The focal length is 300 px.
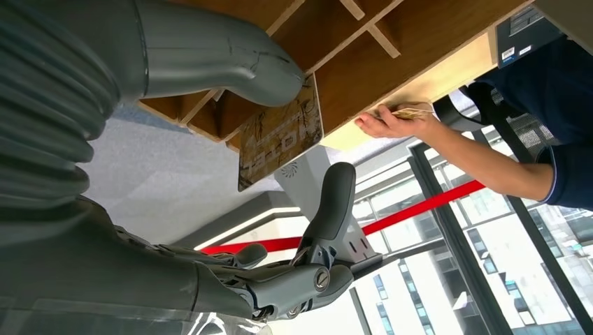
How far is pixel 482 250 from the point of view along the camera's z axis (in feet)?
9.881

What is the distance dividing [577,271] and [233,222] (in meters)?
3.244

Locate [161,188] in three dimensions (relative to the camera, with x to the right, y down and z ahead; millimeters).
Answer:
(-1086, 136, 2426)

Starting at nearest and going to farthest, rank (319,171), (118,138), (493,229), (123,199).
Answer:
(319,171), (118,138), (123,199), (493,229)

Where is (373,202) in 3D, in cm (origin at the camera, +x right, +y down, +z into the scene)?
(103.1, 40.8, 398.5)

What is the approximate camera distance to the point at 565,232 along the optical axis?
8.759 ft

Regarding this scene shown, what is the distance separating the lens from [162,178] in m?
2.281

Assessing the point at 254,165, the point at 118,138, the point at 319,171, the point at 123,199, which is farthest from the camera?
the point at 123,199

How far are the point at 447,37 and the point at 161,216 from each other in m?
3.254

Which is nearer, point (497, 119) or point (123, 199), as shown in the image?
point (497, 119)

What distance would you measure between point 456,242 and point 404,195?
3.035ft

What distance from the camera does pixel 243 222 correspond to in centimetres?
330.3

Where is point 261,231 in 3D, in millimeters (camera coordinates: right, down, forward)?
(-374, 652, 3266)

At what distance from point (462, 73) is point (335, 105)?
42.4 centimetres

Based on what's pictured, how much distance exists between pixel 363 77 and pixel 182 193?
2729 mm

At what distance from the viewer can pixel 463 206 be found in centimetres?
310.6

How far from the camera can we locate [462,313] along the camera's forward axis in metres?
2.983

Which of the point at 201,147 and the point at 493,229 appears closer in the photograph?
the point at 201,147

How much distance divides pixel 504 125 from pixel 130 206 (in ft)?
8.806

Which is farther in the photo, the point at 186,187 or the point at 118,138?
the point at 186,187

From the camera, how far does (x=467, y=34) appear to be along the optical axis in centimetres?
12.3

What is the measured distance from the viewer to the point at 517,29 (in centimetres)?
38.5

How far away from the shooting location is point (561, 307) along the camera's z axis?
264.1cm
